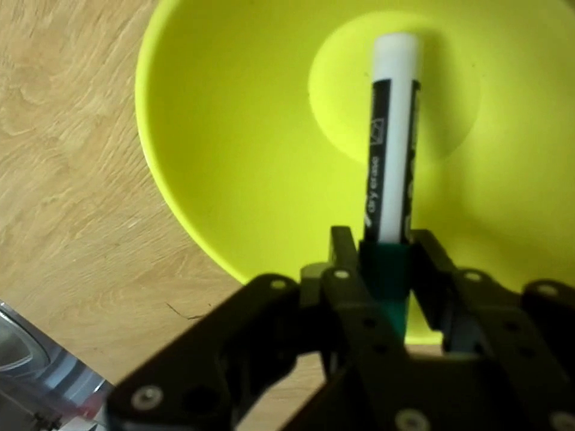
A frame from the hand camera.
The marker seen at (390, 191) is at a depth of 0.16 metres.
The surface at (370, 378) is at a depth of 0.08 metres.
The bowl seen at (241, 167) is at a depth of 0.21 metres.
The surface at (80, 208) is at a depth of 0.36 metres.
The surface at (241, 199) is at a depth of 0.21 metres.
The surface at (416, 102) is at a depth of 0.16 metres.
